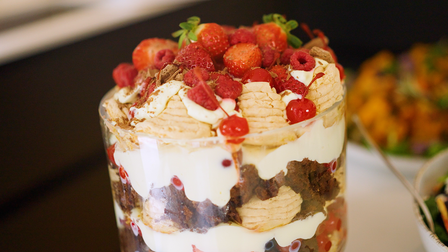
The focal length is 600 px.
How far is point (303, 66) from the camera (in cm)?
45.0
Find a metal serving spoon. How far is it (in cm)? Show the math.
Location: (394, 171)
Edges: (352, 115), (433, 232)
Span in the image = √((433 − 352)² + (232 − 115)²) = 142 px
Real span ≈ 13.7 cm
Distance = focal length × real span / span in the image = 600 × 13.7 / 142 = 57.9 cm
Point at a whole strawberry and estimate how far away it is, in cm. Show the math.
Location: (204, 36)
Edges: (179, 25), (228, 46)
Span in the image = √((228 − 179)² + (46 − 25)²) = 53 px
Real span ≈ 4.3 cm
Distance = focal length × real span / span in the image = 600 × 4.3 / 53 = 48.7 cm
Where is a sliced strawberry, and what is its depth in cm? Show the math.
Location: (151, 51)
Edges: (132, 61), (172, 41)
Span in the image = √((172 − 132)² + (61 − 41)²) = 45 px
Real span ≈ 3.9 cm
Distance = focal length × real span / span in the image = 600 × 3.9 / 45 = 52.0 cm
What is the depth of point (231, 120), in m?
0.41
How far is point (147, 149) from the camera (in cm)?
42.1
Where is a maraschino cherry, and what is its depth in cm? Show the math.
Location: (230, 121)
Edges: (194, 68), (242, 140)
Span in the image = √((242 − 194)² + (140 − 68)²) = 87 px
Real span ≈ 5.8 cm
Distance = focal length × real span / span in the image = 600 × 5.8 / 87 = 40.0 cm
